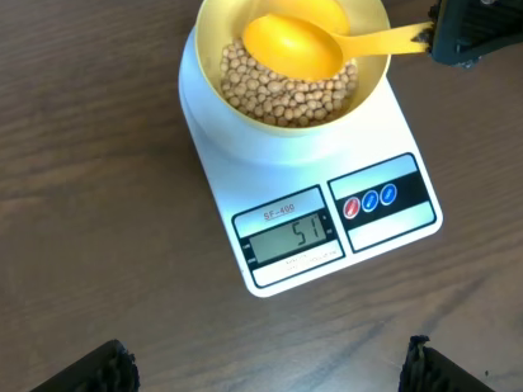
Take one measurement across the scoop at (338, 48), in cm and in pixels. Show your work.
Actual span: about 10.7 cm
Edge pixels: (245, 44), (416, 53)
Span in the image = sqrt((416 - 245)^2 + (53 - 44)^2) = 171 px
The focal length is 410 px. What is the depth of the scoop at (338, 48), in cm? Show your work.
Depth = focal length * actual span / span in the image = 410 * 10.7 / 171 = 25.7 cm
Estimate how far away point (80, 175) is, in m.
0.314
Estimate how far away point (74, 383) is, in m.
0.075
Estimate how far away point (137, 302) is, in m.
0.300
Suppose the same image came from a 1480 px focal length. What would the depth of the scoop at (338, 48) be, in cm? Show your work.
Depth = focal length * actual span / span in the image = 1480 * 10.7 / 171 = 92.6 cm
